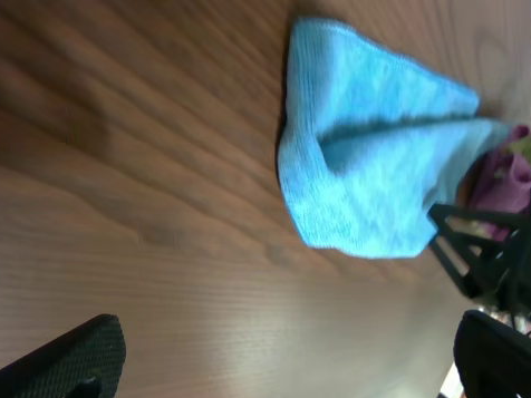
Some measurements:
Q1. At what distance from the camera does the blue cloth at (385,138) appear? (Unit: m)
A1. 0.253 m

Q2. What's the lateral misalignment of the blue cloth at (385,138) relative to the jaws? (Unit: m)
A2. right: 0.072 m

